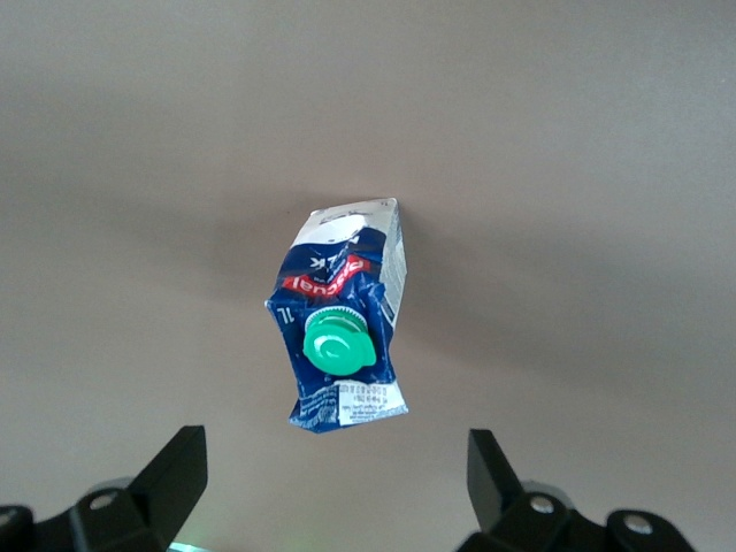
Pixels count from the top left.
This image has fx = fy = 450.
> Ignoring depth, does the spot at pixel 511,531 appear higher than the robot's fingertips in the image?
No
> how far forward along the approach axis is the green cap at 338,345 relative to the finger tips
About 0.05 m
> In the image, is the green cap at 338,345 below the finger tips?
No
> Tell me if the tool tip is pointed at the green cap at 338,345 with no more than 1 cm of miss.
No
